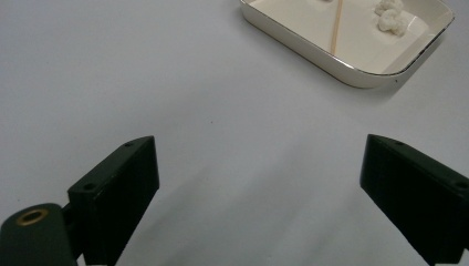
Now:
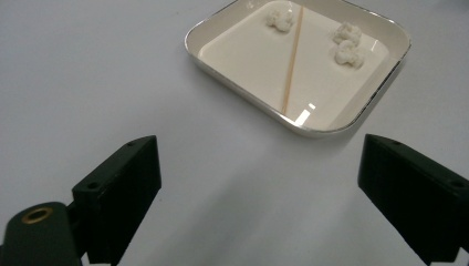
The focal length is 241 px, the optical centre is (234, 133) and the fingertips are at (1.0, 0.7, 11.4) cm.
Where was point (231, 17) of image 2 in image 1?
out of view
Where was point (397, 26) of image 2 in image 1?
[438, 1]
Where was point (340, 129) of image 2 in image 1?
[391, 74]
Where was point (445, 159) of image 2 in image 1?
out of view
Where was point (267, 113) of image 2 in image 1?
[314, 62]
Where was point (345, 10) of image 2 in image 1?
out of view
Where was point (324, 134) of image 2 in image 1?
[376, 78]
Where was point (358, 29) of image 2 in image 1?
[401, 2]
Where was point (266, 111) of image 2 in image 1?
[313, 59]
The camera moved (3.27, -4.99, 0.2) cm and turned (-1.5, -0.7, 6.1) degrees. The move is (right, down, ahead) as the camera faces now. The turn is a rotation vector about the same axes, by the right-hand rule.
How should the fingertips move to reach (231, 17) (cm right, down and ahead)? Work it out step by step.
Same point in image 1: out of view, so can't triangulate
Estimated depth ≈ 22.9 cm
Right of the camera = (x - centre x) · depth / focal length = (231 - 234) · 22.9 / 241 = -0.3 cm
Down from the camera = (y - centre y) · depth / focal length = (17 - 133) · 22.9 / 241 = -11.0 cm
From the fingertips = (right, down, depth) - fingertips = (-0.3, -11.0, 22.9) - (1.0, 0.7, 11.4) = (-1.3, -11.7, 11.5) cm
Would closing now pinch that exact spot? no
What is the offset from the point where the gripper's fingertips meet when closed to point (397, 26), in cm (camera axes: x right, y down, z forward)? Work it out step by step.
Same point in image 1: (438, 1)
Lens distortion: small
Corrected for the turn = (438, 1) rotated by (1.5, 0.7, -6.1) degrees = (430, -31)
Disparity in y = -31 - 26 = -57 px
Pixels from centre = -31 - 133 = -164 px
Depth = (focal length · move down - pixels from centre · move ahead) / disparity = (241 · (-4.99) - (-164) · 0.2) / (-57) = (-1202.59 - (-32.8)) / (-57) = -1169.79 / (-57) = 20.5 cm
Right of the camera ≈ 14.0 cm
Down from the camera ≈ -9.2 cm
From the fingertips = (right, down, depth) - fingertips = (14.0, -9.2, 20.5) - (1.0, 0.7, 11.4) = (13.0, -9.9, 9.1) cm
Would closing now pinch that exact spot? no
